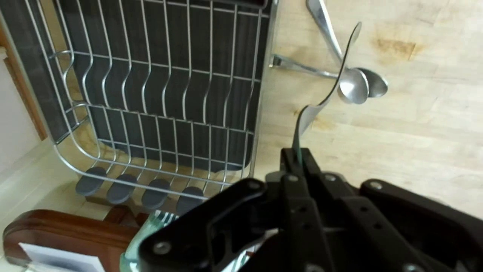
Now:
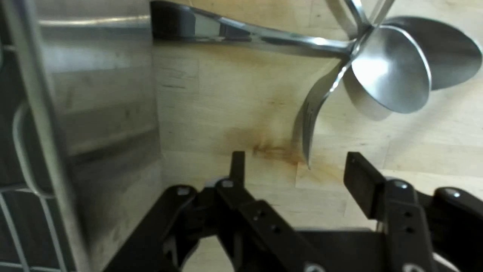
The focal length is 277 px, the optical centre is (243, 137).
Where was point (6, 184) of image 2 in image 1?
[195, 122]
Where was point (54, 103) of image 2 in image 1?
[261, 108]
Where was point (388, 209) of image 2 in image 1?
on the gripper
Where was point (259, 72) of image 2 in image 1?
[301, 81]
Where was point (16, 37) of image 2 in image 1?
[260, 97]
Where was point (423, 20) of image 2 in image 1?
[368, 70]
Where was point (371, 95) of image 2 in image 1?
[346, 96]
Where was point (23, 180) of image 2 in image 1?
[203, 120]
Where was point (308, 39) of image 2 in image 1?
[323, 71]
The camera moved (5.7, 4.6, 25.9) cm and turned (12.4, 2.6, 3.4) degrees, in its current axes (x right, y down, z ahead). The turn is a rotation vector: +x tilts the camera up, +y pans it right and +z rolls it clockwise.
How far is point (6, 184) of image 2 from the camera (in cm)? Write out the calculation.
Match in image 1: (195, 122)
Lens distortion: small
With the camera's turn undone = (195, 122) rotated by (-12.4, -2.6, -3.4) degrees = (182, 186)
Disparity in x = 182 − 6 = 176 px
Pixels from centre = 182 − 243 = -61 px
Depth = (focal length × move right − pixels from centre × move ahead) / disparity = (277 × 5.7 − (-61) × 25.9) / 176 = (1578.9 − (-1579.9)) / 176 = 3158.8 / 176 = 17.9 cm
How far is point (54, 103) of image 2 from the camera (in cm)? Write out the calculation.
Match in image 1: (261, 108)
Lens distortion: small
With the camera's turn undone = (261, 108) rotated by (-12.4, -2.6, -3.4) degrees = (248, 168)
Disparity in x = 248 − 54 = 194 px
Pixels from centre = 248 − 243 = 5 px
Depth = (focal length × move right − pixels from centre × move ahead) / disparity = (277 × 5.7 − 5 × 25.9) / 194 = (1578.9 − 129.5) / 194 = 1449.4 / 194 = 7.5 cm
